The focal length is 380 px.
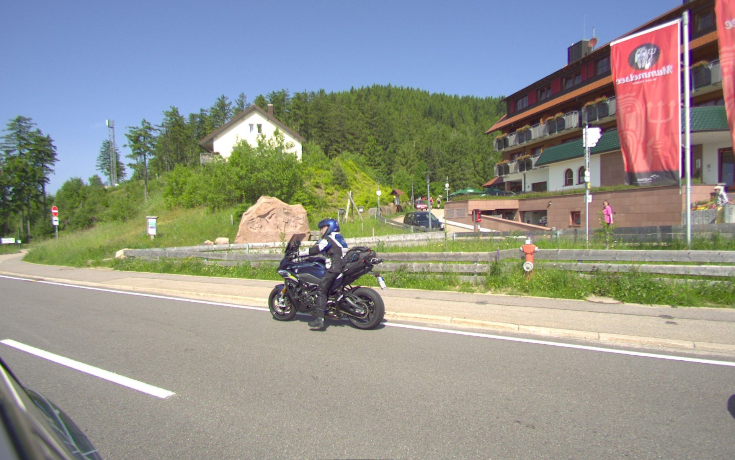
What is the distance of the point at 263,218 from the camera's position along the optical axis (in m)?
18.7

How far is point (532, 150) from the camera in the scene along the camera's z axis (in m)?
41.4

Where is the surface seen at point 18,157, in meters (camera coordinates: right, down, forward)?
(-66.90, -13.47, 74.41)

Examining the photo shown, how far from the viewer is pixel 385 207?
125ft

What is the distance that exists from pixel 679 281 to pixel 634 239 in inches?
178

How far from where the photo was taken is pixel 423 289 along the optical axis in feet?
27.4

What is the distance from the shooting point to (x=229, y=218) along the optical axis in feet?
70.5

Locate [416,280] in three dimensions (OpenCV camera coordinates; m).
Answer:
(0.79, 0.73, 5.51)

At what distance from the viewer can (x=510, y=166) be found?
42.3 metres

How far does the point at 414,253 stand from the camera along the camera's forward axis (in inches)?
349

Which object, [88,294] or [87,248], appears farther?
[87,248]

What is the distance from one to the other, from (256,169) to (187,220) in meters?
5.56

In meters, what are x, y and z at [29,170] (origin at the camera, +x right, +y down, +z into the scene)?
(-57.51, -9.70, 66.09)

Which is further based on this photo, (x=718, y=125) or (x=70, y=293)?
(x=718, y=125)

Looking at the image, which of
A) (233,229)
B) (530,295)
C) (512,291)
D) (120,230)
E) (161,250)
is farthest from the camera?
(120,230)

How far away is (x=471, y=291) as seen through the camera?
7889 millimetres

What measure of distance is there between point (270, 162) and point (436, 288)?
19089 mm

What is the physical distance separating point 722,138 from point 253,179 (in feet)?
89.1

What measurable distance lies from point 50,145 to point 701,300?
9832cm

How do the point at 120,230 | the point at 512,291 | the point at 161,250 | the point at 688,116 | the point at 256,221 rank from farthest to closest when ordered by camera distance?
the point at 120,230 → the point at 256,221 → the point at 161,250 → the point at 688,116 → the point at 512,291

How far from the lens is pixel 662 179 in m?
9.89

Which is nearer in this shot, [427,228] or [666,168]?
[666,168]

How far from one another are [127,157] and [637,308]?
89057mm
